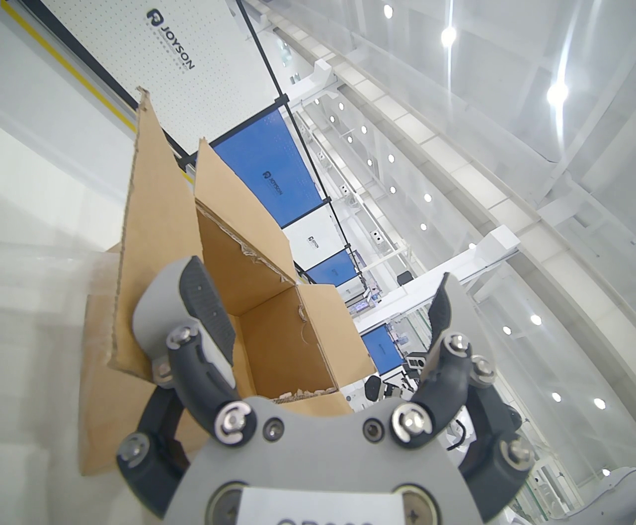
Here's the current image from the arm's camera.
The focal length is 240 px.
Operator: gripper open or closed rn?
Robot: Open, fingers wide apart
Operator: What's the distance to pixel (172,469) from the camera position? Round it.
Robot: approx. 0.06 m
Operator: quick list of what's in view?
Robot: Cardboard box, gripper fingers, blue and white panels, ceiling lights
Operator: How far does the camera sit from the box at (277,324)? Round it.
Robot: approx. 0.49 m
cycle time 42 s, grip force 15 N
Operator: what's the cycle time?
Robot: 42 s
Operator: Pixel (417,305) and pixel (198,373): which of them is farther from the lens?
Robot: pixel (417,305)
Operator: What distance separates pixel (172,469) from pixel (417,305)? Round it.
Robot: approx. 6.49 m
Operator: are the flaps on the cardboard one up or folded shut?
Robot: The flaps are up and the box is open.
